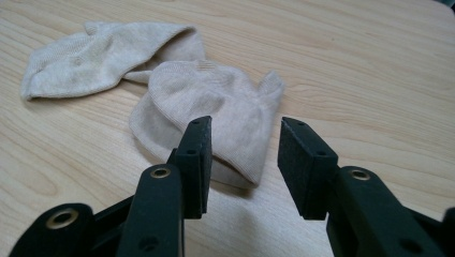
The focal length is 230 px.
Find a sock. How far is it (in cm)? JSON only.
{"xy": [77, 66], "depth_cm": 16.8}
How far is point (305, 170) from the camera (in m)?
0.076
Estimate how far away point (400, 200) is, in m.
0.145
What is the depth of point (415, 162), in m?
0.164
